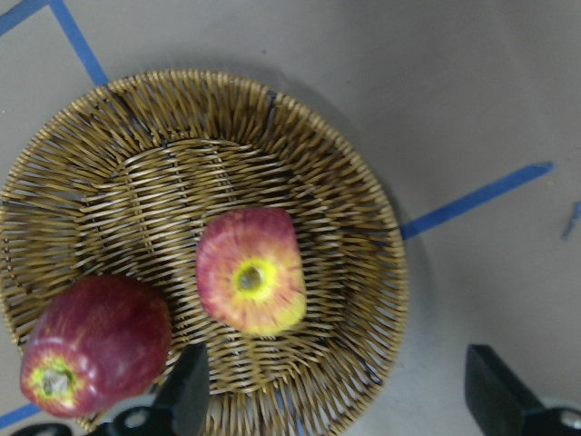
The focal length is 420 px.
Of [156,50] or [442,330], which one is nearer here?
[156,50]

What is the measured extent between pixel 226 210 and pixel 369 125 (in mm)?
106

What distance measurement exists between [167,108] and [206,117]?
2.3 centimetres

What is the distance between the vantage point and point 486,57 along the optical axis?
25.2 centimetres

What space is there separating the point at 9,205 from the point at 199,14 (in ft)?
0.532

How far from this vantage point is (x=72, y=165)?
255 millimetres

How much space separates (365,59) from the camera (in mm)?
256

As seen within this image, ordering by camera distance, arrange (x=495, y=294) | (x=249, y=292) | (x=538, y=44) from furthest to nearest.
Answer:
(x=495, y=294)
(x=538, y=44)
(x=249, y=292)

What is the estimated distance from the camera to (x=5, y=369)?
12.15 inches

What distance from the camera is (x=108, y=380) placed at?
222 mm

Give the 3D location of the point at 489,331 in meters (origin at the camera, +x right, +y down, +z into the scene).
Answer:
(0.133, 0.078, 0.285)

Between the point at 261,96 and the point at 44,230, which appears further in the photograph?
the point at 44,230

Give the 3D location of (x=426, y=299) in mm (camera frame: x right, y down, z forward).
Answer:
(89, 55, 283)

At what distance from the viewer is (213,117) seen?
0.251 meters

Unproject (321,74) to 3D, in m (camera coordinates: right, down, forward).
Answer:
(0.017, -0.088, 0.259)

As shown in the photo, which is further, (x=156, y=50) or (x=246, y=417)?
(x=246, y=417)

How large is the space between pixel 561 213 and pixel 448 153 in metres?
0.083

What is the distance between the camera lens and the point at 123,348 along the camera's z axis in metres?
0.228

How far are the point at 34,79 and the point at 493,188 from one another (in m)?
0.302

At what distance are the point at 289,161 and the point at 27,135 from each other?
174 millimetres

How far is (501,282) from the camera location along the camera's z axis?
0.278 m

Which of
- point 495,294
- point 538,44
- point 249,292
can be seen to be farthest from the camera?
point 495,294

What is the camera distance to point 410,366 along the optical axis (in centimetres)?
29.3
